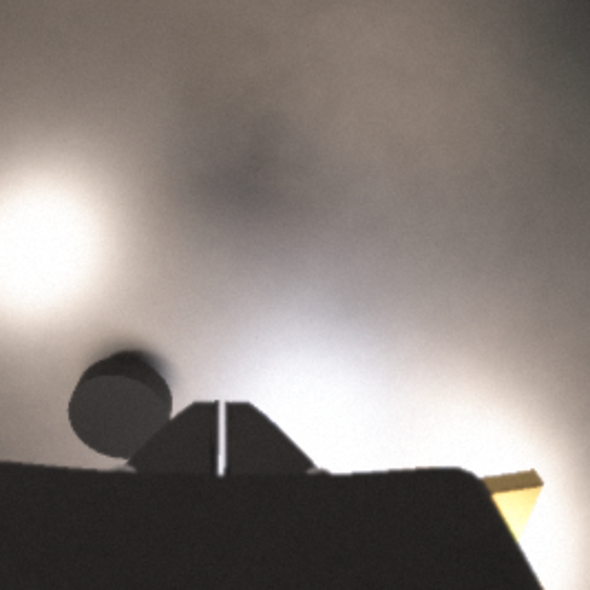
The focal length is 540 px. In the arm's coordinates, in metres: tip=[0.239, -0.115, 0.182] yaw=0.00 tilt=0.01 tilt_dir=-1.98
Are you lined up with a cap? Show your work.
Cap: at (120, 407)
Going straight down, the gripper lands at: (224, 276)
Offset right in the picture ≈ -0.046 m
Offset up in the picture ≈ -0.057 m
Picture right, in the arm's axes = (cos(yaw), sin(yaw)) = (cos(0.00), sin(0.00)) = (1.000, 0.000)
Picture up, in the arm's axes = (-sin(yaw), cos(yaw)) = (0.000, 1.000)
Move = offset right · picture right + offset up · picture up = -0.046 · (1.000, 0.000) + (-0.057) · (0.000, 1.000) = (-0.046, -0.057) m
Target = tip + move = (0.239, -0.115) + (-0.046, -0.057) = (0.193, -0.172) m
Length of the move = √((-0.046)² + (-0.057)²) = 0.073 m
Lined up (within 0.02 m)? 0.073 ≥ 0.02, so no
